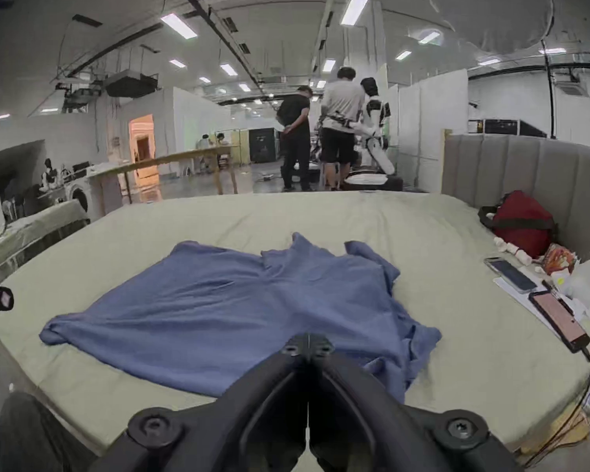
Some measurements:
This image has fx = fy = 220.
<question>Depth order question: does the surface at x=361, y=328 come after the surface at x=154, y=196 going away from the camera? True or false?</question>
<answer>False.</answer>
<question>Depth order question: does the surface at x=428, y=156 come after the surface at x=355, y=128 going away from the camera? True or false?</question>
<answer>True.</answer>
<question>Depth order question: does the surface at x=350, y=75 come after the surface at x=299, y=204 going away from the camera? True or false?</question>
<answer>True.</answer>
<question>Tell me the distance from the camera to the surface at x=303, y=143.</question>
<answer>2.77 m.</answer>
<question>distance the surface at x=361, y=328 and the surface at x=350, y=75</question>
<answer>2.84 m.</answer>
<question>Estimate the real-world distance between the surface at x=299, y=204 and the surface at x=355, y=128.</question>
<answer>1.75 m.</answer>
